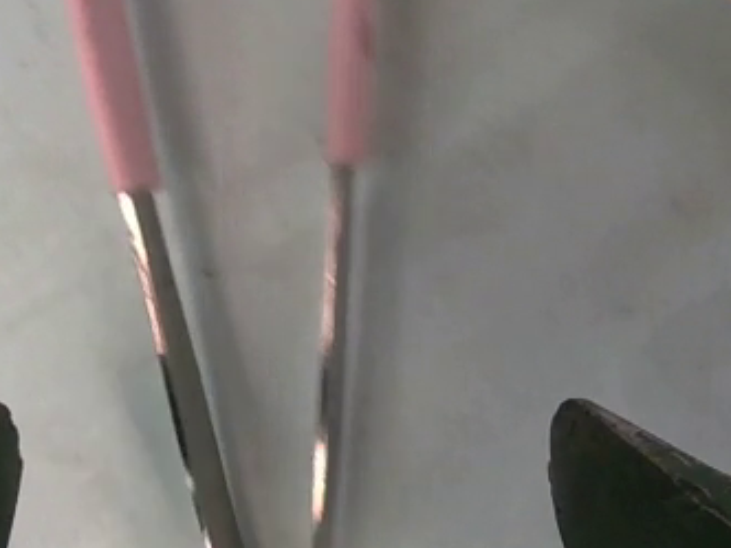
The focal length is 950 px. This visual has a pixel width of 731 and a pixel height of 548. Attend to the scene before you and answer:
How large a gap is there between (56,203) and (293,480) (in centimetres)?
6.8

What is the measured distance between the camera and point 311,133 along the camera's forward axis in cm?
17.1

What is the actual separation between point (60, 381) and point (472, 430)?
3.03 inches

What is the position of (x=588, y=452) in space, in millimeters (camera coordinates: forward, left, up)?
(130, -30, -24)

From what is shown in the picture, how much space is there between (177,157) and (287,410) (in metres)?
0.05

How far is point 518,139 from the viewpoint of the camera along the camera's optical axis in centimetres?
16.9

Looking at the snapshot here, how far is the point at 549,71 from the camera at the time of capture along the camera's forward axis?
0.552 feet

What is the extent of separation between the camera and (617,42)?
0.17 meters

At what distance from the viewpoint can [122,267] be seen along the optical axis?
173 mm

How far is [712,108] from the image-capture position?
6.57 inches

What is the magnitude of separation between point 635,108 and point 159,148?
3.30 inches

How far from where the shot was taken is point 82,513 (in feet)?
0.57

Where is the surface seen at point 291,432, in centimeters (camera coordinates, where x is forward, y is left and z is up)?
(17.2, 1.4, -2.9)

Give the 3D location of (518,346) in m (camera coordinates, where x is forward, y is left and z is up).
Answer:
(0.170, -0.026, -0.013)

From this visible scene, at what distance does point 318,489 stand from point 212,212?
0.05 m

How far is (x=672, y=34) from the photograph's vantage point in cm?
16.7

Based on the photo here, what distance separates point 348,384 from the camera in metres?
0.17

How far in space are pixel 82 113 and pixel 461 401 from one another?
8.7cm
